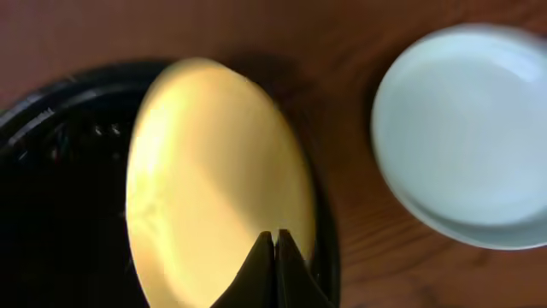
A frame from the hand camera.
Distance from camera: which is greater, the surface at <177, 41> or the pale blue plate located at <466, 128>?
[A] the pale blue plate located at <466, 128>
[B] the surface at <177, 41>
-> [B] the surface at <177, 41>
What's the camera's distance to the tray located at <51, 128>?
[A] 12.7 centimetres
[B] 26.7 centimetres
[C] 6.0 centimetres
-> [B] 26.7 centimetres
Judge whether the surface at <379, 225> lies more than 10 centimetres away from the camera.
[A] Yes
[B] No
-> [A] Yes
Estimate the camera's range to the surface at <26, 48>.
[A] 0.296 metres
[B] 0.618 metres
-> [A] 0.296 metres
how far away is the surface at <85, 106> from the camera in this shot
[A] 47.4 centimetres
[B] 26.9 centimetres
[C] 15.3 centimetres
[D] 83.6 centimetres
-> [B] 26.9 centimetres
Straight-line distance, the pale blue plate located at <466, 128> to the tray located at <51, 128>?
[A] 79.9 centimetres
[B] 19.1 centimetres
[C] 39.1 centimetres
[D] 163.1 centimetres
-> [C] 39.1 centimetres
